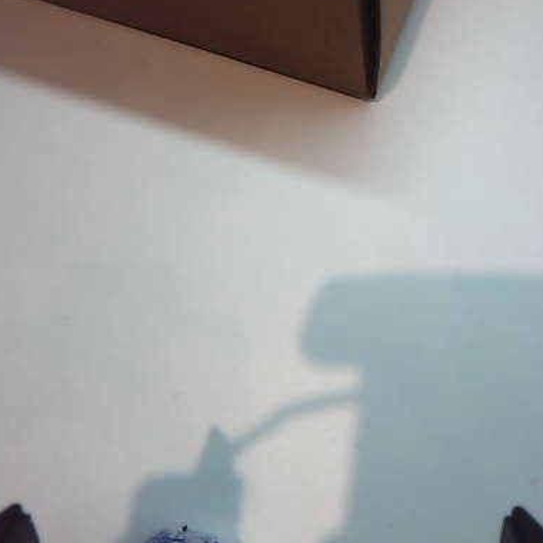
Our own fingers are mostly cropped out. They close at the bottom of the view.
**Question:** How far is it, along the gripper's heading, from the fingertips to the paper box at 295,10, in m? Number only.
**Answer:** 0.118

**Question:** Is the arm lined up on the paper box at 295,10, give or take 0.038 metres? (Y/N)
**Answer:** N.

